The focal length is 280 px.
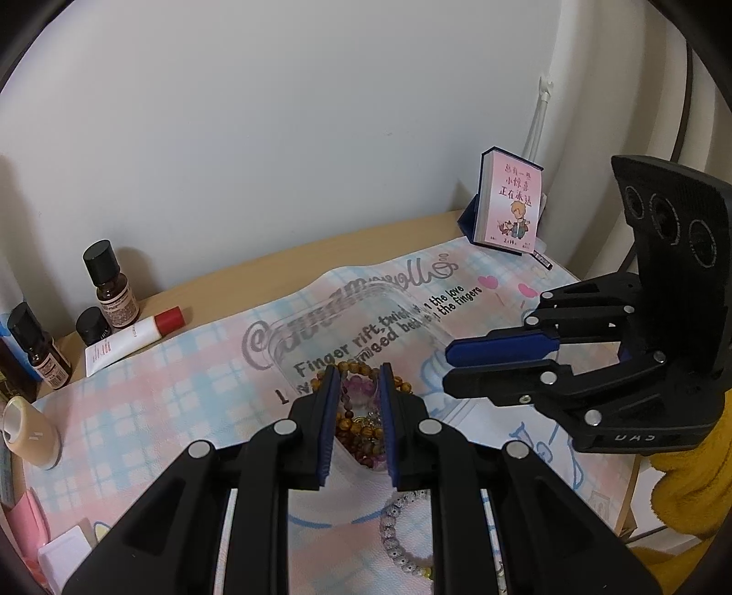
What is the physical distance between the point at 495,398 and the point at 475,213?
36.6cm

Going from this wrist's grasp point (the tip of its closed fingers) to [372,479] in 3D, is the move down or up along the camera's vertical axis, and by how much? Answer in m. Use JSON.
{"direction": "down", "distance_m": 0.075}

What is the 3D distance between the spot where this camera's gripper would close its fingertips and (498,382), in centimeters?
6.3

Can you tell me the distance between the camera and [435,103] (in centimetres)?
32.9

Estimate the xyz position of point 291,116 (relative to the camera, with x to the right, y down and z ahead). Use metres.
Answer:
(-0.072, -0.197, 0.234)

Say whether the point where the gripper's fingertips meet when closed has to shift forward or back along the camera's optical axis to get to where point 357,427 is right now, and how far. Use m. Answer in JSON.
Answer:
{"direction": "forward", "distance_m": 0.033}

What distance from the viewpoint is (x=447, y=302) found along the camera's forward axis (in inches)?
11.68

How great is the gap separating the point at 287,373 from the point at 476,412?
0.149 metres

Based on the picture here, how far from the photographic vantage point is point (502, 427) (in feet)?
0.617

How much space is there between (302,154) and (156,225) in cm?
17.2

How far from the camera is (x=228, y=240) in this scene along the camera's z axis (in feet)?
0.919

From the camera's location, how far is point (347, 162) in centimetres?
31.6

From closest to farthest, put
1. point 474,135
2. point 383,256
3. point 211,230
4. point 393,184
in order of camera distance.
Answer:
point 211,230 → point 383,256 → point 393,184 → point 474,135

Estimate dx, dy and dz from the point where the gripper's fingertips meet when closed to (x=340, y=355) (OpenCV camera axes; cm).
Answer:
(-1.7, 0.4, 9.3)

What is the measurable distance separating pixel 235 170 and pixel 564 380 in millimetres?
304

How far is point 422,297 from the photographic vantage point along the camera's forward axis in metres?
0.294

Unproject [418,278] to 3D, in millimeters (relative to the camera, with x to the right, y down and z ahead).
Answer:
(64, -34, 317)

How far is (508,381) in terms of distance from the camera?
10.7cm

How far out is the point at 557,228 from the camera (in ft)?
1.770

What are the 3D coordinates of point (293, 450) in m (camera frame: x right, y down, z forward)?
(-0.020, 0.042, 0.074)

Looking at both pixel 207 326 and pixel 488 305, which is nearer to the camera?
pixel 207 326

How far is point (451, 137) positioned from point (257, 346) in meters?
0.433

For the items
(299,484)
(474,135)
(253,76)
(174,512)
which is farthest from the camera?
(474,135)

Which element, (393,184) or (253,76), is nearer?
(253,76)

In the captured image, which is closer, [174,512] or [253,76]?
[174,512]

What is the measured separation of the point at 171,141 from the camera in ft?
0.570
